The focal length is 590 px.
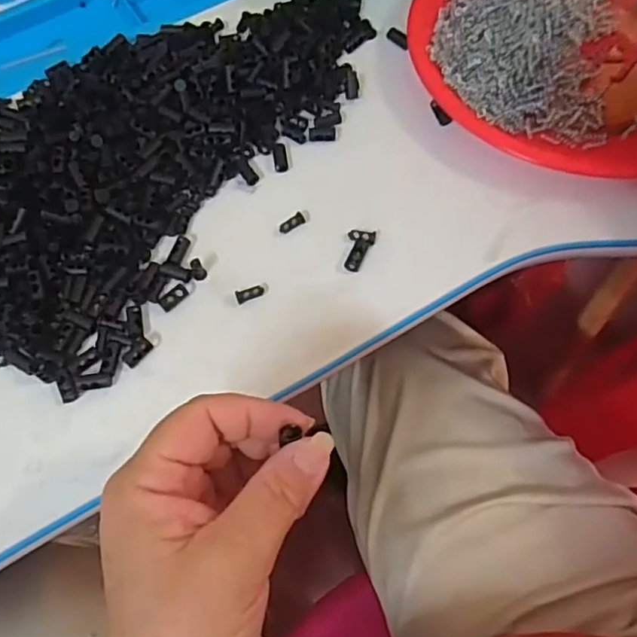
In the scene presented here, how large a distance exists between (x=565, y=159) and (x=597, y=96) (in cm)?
5.5

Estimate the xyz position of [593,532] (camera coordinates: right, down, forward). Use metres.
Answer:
(0.181, 0.141, 0.407)

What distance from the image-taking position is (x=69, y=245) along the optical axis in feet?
1.157

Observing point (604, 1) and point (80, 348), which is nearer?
point (80, 348)

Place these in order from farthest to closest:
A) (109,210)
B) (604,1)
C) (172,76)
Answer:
(604,1) → (172,76) → (109,210)

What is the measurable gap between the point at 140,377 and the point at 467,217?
0.217 meters

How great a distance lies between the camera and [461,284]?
1.132 ft

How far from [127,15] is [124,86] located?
4.33 inches

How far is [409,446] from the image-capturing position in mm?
450

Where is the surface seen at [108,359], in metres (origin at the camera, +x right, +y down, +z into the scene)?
(-0.119, 0.023, 0.328)

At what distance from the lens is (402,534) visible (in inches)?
17.00

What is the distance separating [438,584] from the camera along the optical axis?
413 millimetres

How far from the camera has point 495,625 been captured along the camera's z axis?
39.2cm

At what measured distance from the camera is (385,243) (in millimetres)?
362

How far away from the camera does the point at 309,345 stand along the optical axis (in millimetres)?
335

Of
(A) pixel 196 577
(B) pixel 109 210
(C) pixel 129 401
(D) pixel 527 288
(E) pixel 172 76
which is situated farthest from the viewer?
(D) pixel 527 288

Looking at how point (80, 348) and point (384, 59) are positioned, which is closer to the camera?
point (80, 348)

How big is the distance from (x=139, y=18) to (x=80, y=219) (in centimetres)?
20.3

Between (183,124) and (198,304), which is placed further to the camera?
(183,124)

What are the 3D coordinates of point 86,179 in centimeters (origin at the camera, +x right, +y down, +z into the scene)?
(-14.6, -8.8, 36.3)

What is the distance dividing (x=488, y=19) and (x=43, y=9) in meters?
0.350

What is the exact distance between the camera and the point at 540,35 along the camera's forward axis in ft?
1.341

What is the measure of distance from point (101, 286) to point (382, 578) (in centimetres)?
28.9
